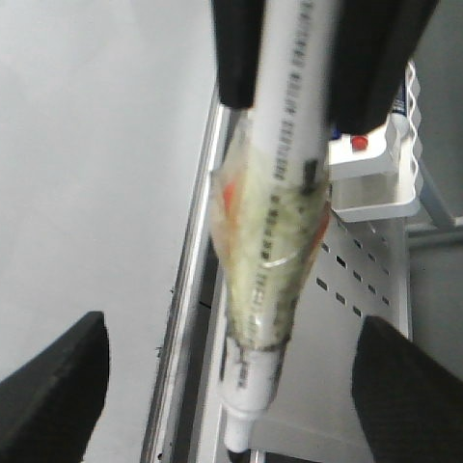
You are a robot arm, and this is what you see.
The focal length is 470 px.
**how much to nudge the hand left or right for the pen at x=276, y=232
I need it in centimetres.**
right: 0.8

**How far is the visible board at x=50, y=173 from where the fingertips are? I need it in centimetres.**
14.2

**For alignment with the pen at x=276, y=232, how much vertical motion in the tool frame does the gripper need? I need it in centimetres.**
up: 3.6

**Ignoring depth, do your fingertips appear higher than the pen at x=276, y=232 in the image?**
no

